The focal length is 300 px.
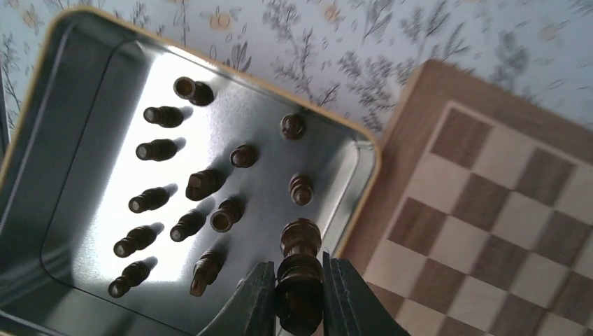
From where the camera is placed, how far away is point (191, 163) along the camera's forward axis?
208 millimetres

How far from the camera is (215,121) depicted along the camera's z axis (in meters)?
0.206

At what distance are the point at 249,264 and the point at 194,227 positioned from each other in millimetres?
47

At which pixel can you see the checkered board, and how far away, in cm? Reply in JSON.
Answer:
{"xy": [503, 209], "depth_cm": 19.1}

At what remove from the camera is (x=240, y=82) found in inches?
7.92

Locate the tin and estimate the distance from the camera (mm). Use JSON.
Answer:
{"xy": [41, 140], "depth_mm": 173}

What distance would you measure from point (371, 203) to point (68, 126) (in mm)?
201

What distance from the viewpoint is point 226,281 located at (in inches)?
8.51

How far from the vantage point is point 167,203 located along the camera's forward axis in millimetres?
210

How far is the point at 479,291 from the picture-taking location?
196 mm

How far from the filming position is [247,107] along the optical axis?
205 millimetres

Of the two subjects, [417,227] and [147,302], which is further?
[147,302]

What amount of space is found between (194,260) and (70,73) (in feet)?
0.459

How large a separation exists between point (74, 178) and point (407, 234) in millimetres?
230

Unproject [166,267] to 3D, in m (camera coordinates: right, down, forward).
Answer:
(-0.095, 0.069, 0.215)

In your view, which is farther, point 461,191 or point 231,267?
point 231,267

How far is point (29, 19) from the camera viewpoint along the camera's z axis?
0.201 metres

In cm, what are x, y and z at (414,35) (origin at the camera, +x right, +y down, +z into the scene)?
(8.0, -9.2, 20.4)
